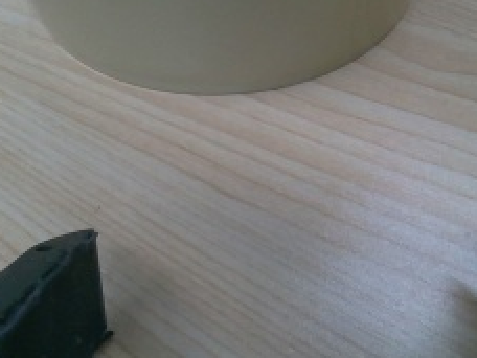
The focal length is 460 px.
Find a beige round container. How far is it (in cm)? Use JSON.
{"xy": [183, 28], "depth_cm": 11.0}
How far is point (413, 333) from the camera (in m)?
0.099
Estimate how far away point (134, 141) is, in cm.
12.3
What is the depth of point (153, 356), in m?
0.096
